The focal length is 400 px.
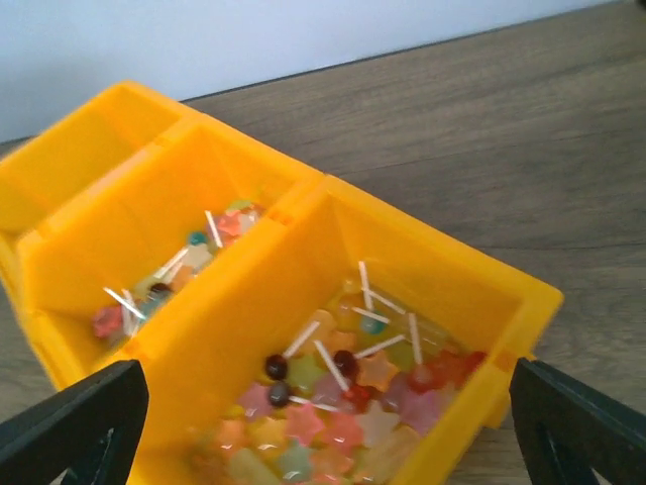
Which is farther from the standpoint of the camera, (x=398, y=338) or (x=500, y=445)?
(x=398, y=338)

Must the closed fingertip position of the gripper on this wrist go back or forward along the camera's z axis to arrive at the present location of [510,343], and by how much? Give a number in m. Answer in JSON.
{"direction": "forward", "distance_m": 0.046}

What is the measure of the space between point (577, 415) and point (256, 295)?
0.15 metres

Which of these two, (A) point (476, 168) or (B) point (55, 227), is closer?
(B) point (55, 227)

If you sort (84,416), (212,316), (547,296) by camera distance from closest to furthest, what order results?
(84,416)
(547,296)
(212,316)

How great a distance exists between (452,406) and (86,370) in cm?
19.4

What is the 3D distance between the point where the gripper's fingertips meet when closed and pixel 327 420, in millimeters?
127

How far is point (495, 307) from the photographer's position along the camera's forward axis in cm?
16.7

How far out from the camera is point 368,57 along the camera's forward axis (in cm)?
45.6

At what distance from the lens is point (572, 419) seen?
2.85 inches

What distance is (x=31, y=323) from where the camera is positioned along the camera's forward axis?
0.785ft

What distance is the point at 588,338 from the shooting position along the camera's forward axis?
20.6 cm

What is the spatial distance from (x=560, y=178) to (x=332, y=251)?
18.0 centimetres

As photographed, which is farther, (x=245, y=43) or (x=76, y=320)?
(x=245, y=43)

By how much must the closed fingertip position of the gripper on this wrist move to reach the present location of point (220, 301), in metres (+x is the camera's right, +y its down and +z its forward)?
(-0.048, -0.007, 0.087)

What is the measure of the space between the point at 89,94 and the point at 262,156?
374mm

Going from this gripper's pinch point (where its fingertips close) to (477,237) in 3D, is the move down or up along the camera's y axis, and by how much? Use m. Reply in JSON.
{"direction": "up", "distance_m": 0.037}

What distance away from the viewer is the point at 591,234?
0.24 meters

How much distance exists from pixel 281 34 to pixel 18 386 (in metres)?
0.40

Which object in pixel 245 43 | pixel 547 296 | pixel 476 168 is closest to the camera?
pixel 547 296

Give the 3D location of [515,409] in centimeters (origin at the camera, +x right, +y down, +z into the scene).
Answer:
(4.7, 4.0, 9.4)

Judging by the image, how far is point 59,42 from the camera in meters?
0.44

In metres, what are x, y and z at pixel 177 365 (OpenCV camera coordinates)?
(-0.065, 0.055, 0.177)

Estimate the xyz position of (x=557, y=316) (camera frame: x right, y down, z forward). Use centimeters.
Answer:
(13.2, 4.1, 21.8)

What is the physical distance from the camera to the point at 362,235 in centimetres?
20.9

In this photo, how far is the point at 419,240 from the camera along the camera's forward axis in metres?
0.18

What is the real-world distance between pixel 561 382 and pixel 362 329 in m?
0.16
